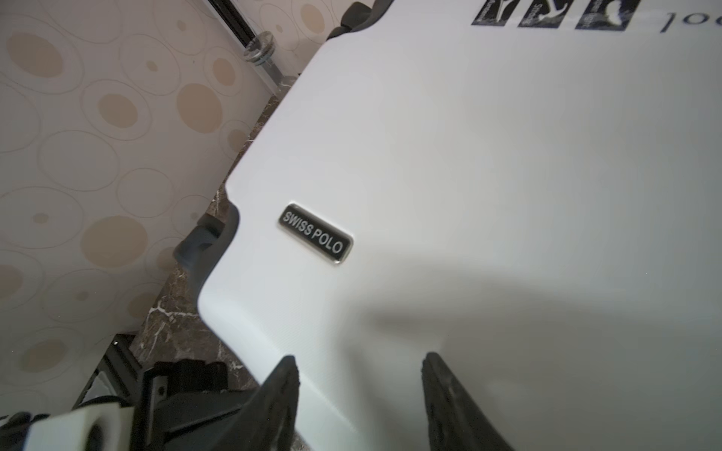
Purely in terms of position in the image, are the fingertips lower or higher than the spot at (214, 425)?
The fingertips are higher in the image.

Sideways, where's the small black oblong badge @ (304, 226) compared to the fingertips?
Roughly 1.4 inches to the left for the small black oblong badge @ (304, 226).

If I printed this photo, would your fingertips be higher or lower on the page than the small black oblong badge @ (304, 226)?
The fingertips are lower in the photo.

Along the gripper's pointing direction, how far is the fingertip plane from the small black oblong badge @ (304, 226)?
About 3.0 inches.

